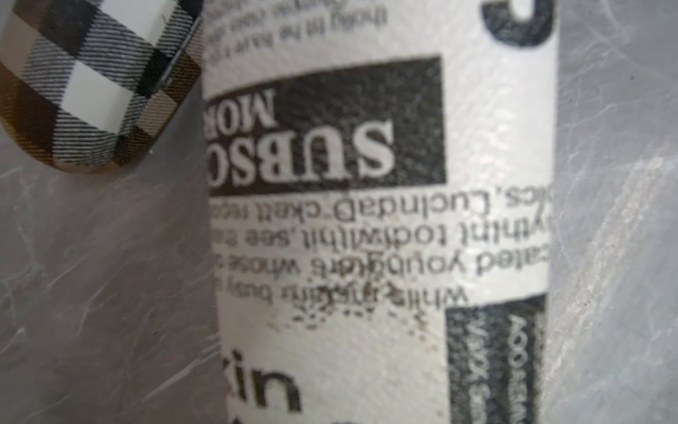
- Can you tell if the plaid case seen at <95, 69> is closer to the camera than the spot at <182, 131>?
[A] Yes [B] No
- A
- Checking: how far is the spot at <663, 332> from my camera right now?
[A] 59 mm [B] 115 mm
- B
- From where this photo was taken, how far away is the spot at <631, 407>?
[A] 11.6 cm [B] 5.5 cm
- A
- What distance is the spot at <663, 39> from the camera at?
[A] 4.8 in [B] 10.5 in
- A
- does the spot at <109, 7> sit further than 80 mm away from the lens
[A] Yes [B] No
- A
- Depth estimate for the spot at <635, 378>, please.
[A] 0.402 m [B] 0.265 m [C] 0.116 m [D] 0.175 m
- C
